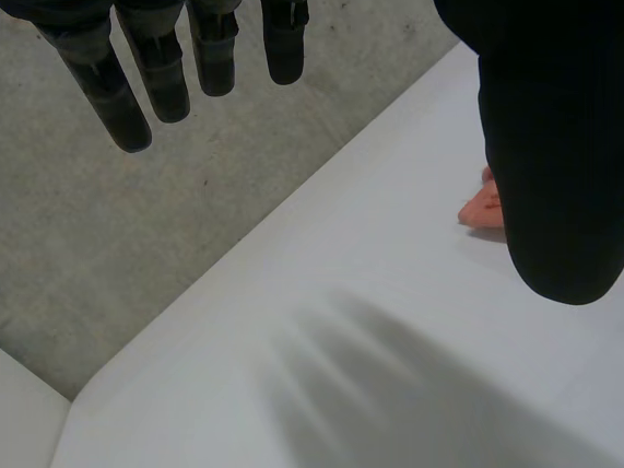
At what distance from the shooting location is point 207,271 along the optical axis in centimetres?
65.2

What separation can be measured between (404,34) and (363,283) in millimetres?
547

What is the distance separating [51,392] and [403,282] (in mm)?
529

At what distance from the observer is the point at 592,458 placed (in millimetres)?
145

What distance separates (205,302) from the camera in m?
0.54

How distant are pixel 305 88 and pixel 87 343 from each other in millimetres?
502

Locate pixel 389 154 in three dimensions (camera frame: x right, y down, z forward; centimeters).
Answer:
(9.9, -10.2, 55.7)

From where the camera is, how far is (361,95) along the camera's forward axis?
70.7 centimetres

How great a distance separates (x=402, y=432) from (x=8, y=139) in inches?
23.30

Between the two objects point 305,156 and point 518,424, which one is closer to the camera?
point 518,424

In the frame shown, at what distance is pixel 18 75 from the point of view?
21.06 inches

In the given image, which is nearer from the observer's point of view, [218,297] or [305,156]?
[218,297]

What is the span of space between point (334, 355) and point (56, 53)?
0.54 meters

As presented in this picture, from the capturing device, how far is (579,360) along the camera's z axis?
0.583 feet

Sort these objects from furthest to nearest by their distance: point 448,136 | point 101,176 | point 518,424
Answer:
1. point 101,176
2. point 448,136
3. point 518,424

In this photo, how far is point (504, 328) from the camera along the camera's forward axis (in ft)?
0.71

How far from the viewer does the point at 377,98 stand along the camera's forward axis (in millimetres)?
718

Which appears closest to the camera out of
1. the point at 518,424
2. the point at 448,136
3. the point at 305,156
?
the point at 518,424

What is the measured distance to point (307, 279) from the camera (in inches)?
15.98

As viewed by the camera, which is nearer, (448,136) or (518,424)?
(518,424)

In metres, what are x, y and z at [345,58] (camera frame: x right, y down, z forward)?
(0.054, -0.279, 0.688)

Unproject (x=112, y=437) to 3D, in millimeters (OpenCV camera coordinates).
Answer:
(-191, 195, 397)

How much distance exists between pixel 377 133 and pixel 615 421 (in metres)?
0.54
